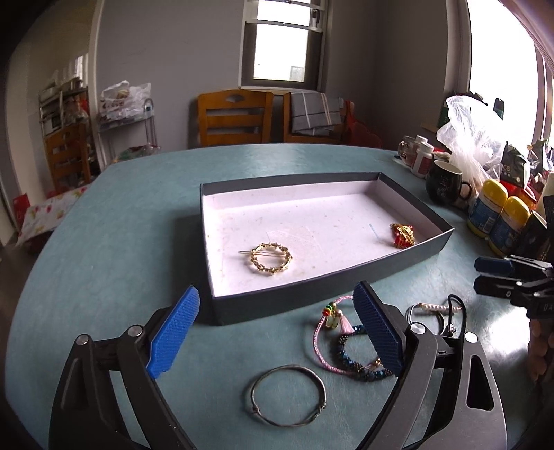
Question: The dark box @ 346,277: less than 90 millimetres from camera?
Answer: No.

Question: If I drew a straight line from the green table @ 104,242 to the dark box @ 346,277, how long would it be? Use mm. Roughly is fine. Write numbers in words.
Answer: Two hundred eighty-six millimetres.

Question: How far is the green table @ 104,242 from me, looking through this camera? Use mm. Roughly is fine. Write numbers in words.
Answer: Two hundred ten millimetres.

